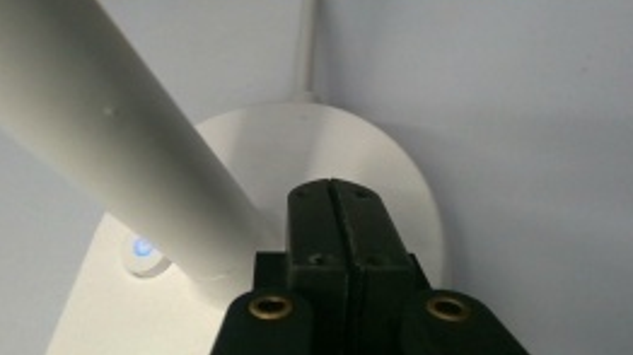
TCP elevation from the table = 2 inches
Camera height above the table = 6 inches
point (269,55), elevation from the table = 0 inches
